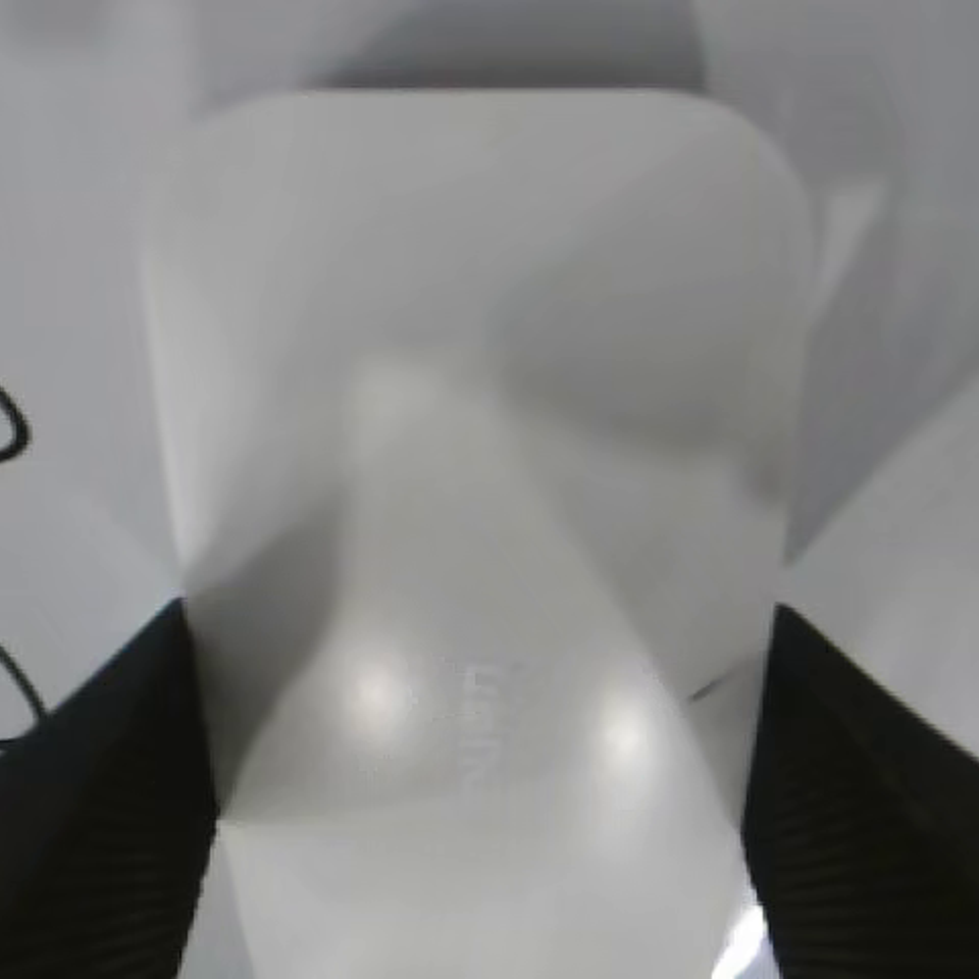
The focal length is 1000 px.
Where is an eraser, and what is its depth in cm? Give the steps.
Pixel: (482, 408)
Edge pixels: (178, 534), (782, 534)
Size in pixels = 782 - 178 = 604 px
Real size ≈ 6.3 cm
Depth = focal length × real size / size in pixels = 1000 × 6.3 / 604 = 10.4 cm
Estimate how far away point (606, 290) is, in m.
0.092
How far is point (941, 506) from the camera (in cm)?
12.6
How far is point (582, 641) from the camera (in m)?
0.103
